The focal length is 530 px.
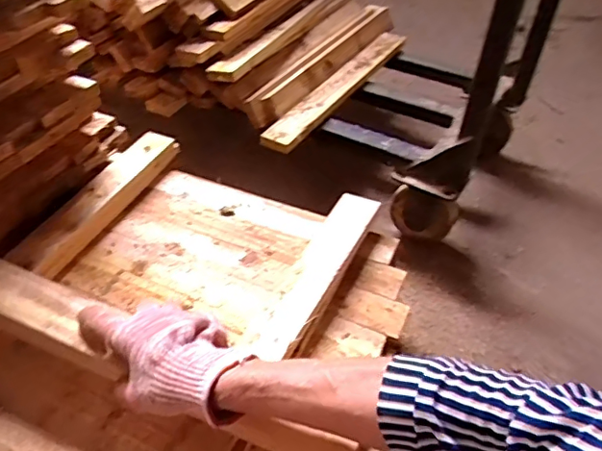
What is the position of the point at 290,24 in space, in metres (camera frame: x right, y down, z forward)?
(-0.022, -0.414, 1.101)

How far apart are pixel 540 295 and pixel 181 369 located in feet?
2.40

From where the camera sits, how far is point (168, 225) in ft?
2.47

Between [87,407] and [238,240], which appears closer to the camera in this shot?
[87,407]

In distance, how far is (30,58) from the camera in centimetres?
65.3

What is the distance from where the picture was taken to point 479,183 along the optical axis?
115.2 cm

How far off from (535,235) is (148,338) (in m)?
0.81

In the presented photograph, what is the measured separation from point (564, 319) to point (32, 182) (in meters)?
0.85

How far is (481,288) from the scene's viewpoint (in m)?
0.94

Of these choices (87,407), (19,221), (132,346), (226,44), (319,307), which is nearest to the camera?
(132,346)

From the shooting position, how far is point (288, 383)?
0.38 meters

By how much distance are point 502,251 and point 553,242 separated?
92 mm

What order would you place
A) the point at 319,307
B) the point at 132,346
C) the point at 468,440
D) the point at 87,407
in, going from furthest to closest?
the point at 319,307 → the point at 87,407 → the point at 132,346 → the point at 468,440

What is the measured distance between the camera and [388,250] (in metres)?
0.73

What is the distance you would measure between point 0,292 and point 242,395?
1.010ft

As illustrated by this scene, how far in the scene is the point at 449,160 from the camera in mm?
874

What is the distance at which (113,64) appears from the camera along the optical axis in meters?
1.02

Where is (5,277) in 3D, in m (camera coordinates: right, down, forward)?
(-0.317, 0.056, 0.551)

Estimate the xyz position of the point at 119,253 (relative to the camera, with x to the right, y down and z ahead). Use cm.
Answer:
(-24.6, 3.8, 70.8)

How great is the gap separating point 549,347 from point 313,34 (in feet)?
2.53

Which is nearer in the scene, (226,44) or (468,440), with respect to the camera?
(468,440)

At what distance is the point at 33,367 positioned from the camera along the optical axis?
1.881ft

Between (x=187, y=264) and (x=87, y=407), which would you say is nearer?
(x=87, y=407)
